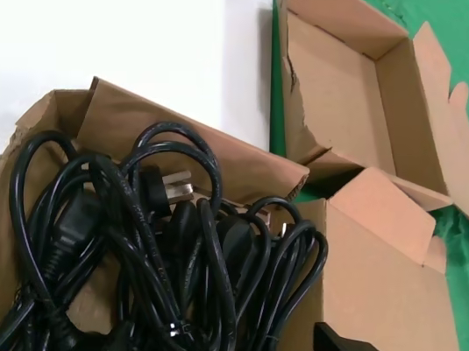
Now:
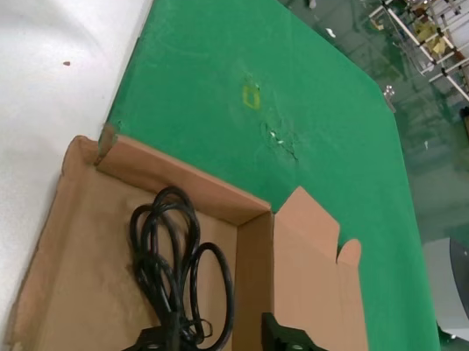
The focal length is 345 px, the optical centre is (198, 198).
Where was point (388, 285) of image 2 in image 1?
out of view
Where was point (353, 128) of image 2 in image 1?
[444, 3]
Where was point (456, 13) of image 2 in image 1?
out of view
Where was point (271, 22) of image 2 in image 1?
out of view
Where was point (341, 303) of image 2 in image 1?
[458, 129]
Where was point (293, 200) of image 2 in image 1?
[422, 32]
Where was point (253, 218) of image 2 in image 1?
[391, 48]
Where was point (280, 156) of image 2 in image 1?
[391, 18]
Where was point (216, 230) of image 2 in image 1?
[362, 61]
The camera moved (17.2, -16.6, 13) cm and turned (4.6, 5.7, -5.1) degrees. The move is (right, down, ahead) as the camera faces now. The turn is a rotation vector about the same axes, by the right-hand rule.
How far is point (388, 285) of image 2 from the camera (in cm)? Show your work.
Same point in image 1: out of view, so can't triangulate
Estimated depth: about 52.5 cm
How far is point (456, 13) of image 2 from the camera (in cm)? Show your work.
Same point in image 1: out of view, so can't triangulate
Estimated depth: about 349.4 cm
